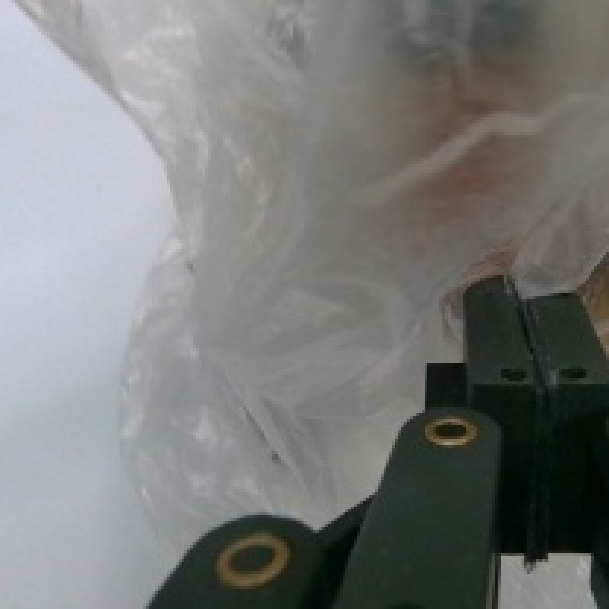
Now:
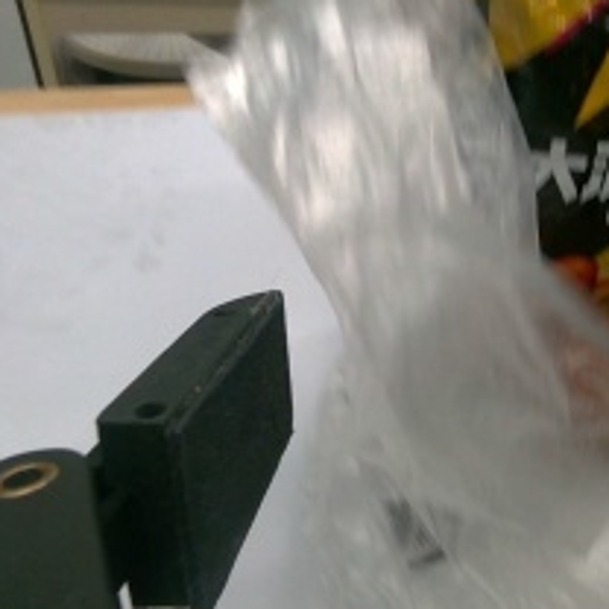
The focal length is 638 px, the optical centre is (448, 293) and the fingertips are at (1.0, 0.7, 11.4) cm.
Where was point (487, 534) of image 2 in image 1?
[349, 436]
